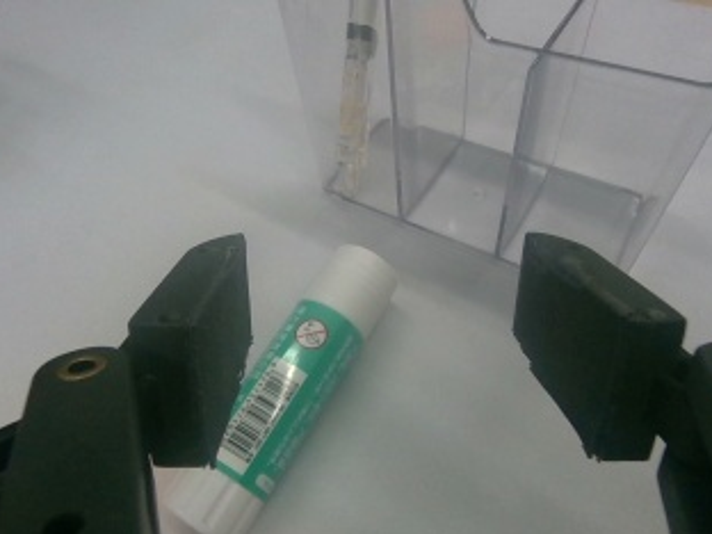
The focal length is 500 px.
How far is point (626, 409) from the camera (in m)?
0.074
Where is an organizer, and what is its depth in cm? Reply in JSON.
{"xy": [535, 117], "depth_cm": 13.3}
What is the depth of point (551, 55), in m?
0.118
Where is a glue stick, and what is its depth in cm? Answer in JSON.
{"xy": [215, 498], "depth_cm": 12.8}
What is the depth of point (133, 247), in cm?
21.5
